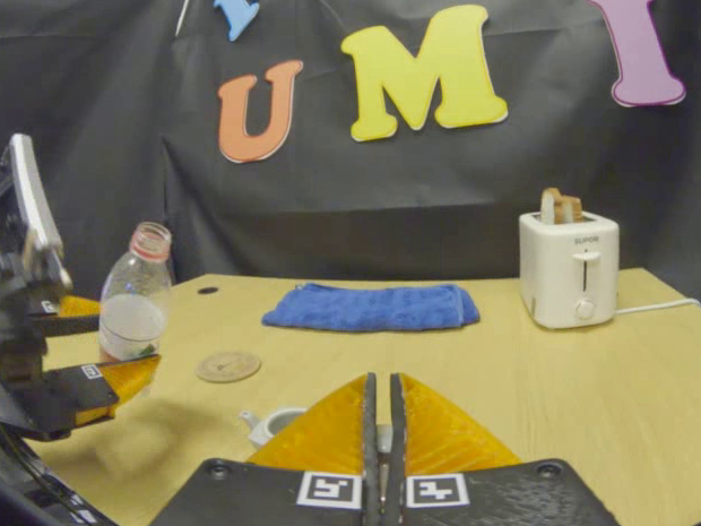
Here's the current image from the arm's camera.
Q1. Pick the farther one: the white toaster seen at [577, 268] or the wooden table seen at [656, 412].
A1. The white toaster.

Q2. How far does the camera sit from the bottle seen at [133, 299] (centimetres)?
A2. I'd say 25.5 centimeters.

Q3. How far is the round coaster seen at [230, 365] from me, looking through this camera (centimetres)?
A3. It's 48.0 centimeters away.

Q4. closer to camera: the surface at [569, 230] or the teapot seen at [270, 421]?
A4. Pretty sure it's the teapot seen at [270, 421].

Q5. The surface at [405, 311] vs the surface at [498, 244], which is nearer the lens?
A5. The surface at [405, 311], it seems.

